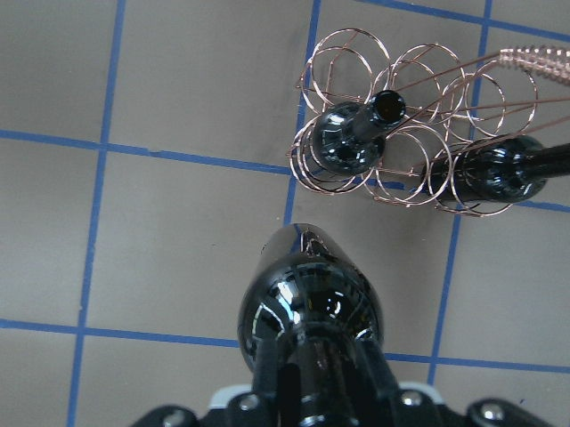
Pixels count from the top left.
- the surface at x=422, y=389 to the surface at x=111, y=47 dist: 53.5 centimeters
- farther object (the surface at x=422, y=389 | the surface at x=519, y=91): the surface at x=519, y=91
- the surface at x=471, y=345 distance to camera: 59.1 centimeters
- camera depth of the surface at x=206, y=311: 54.5 centimeters
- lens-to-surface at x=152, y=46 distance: 51.6 centimeters
